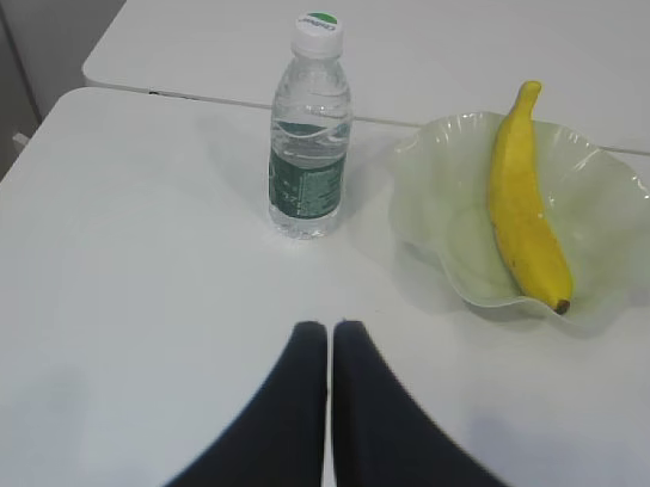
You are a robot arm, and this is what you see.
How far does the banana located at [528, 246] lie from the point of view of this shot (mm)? Somewhere near 435 mm.
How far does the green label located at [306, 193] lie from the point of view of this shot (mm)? Somewhere near 428 mm.
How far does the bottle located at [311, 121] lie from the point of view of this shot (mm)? Somewhere near 392 mm.
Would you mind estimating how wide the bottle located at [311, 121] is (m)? Around 0.054 m across.
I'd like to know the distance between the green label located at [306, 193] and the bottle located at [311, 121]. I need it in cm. I'd say 6.0 cm.
